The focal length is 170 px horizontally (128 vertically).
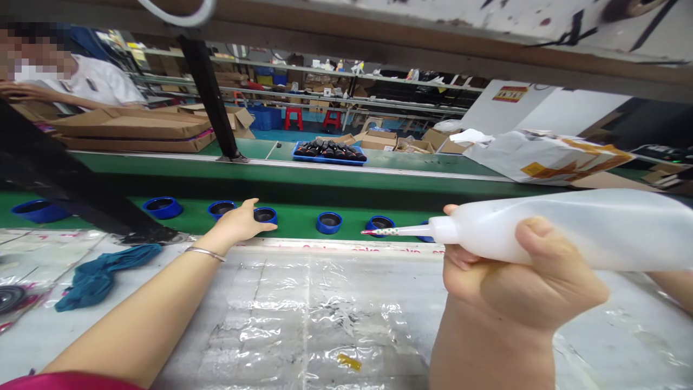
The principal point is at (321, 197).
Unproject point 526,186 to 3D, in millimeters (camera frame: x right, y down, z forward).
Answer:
(957, -71, 796)

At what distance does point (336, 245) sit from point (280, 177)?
0.422 metres

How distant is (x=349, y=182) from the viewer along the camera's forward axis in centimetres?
65.8

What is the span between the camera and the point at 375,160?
2.691 feet

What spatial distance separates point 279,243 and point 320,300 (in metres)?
0.157

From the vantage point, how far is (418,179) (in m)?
0.668

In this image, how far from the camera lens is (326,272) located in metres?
0.316

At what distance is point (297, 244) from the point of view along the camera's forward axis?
14.63 inches

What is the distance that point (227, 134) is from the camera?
21.96 inches

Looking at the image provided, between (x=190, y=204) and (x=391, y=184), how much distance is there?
666mm

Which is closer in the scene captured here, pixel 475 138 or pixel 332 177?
pixel 332 177

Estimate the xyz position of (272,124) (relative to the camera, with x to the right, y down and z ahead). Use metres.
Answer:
(-0.961, -1.912, 3.377)

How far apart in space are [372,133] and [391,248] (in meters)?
2.330

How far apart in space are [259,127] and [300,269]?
11.853 feet

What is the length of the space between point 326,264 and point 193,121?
0.961m

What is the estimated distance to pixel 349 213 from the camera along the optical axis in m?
0.581

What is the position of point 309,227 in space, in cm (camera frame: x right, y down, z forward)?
(-3.3, 10.7, 45.8)

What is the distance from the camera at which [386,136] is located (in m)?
2.261

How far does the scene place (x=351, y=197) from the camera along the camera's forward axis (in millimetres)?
673

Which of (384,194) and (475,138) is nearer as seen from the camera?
(384,194)
